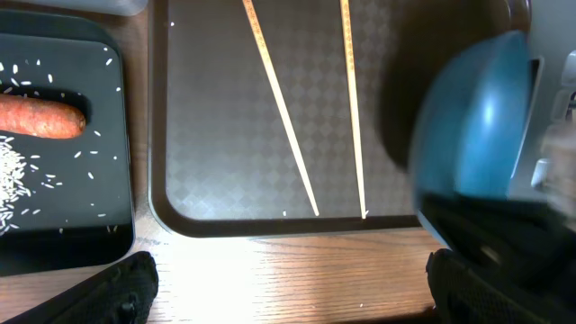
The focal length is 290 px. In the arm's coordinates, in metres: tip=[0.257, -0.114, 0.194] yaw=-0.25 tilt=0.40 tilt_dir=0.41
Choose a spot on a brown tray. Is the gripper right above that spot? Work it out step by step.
Brown tray: pixel (225, 184)
Spot straight below the gripper: (222, 155)
Offset right in the picture: about 0.001 m
Offset up in the picture: about -0.029 m
Picture right, in the arm's axes = (cos(yaw), sin(yaw)) = (cos(-0.25), sin(-0.25)) = (0.969, -0.247)
Picture up, in the arm's axes = (-sin(yaw), cos(yaw)) = (0.247, 0.969)
Move = offset right * picture right + offset up * picture up = 0.001 * (0.969, -0.247) + (-0.029) * (0.247, 0.969) = (-0.006, -0.028) m
Goal = tip + move = (0.257, -0.114) + (-0.006, -0.028) = (0.251, -0.142) m
Distance to move = sqrt((-0.006)^2 + (-0.028)^2) = 0.029 m
Lined up (within 0.02 m)? 0.029 >= 0.02, so no
